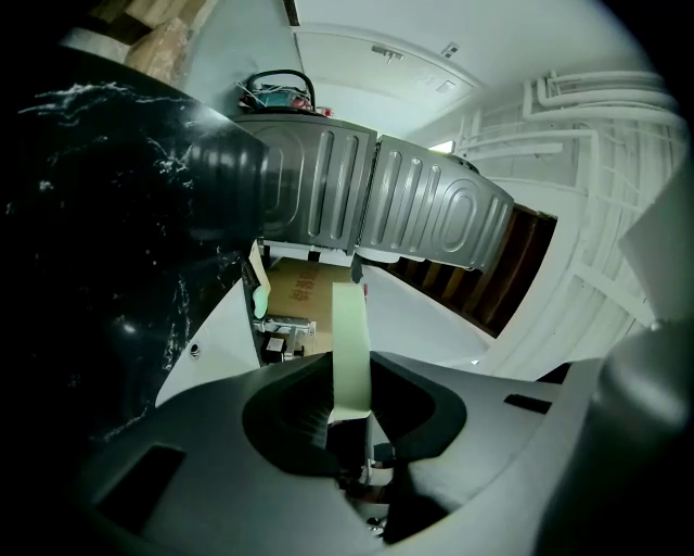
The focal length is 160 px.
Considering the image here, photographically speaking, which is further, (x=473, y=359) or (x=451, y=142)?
(x=451, y=142)

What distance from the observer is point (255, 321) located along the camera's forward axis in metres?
0.452

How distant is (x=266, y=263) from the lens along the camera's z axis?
978 mm

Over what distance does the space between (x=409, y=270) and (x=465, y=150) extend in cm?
193.2

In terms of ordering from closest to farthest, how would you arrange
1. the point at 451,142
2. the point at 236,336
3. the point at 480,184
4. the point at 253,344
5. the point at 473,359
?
1. the point at 236,336
2. the point at 253,344
3. the point at 480,184
4. the point at 473,359
5. the point at 451,142

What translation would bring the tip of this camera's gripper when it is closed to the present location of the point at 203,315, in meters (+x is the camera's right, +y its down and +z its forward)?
(-0.229, 0.009, 0.087)

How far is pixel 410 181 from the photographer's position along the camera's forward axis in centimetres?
62.1

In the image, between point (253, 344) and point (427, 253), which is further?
point (427, 253)

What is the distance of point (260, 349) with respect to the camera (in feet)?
1.651

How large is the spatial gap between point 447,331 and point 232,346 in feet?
6.230

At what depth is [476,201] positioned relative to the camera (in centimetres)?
66.7

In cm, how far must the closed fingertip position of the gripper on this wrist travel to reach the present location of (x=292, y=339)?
46.3

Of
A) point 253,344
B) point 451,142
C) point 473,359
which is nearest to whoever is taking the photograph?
point 253,344

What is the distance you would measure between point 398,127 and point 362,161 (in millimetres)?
3494

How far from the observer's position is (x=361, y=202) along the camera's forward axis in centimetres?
64.9

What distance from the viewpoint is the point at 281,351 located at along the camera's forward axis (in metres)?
0.537

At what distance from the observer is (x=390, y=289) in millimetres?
2178

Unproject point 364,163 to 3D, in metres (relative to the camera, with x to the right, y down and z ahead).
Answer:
(0.063, -0.442, 0.579)

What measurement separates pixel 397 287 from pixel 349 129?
6.600 feet

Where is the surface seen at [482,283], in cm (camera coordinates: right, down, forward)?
(141.8, 10.0, 147.1)

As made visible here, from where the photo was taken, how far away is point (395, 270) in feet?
7.740

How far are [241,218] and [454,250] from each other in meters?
0.929

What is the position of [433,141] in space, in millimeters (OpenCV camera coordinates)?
(1552, -2452, 2336)

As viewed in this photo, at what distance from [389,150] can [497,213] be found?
0.694 metres

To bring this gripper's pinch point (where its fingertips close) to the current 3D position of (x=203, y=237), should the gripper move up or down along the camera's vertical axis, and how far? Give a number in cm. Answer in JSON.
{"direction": "up", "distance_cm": 10.6}

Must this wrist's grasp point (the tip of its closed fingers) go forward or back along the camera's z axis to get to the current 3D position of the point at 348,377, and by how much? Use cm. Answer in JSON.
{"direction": "back", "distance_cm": 2.1}

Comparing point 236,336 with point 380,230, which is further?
point 380,230
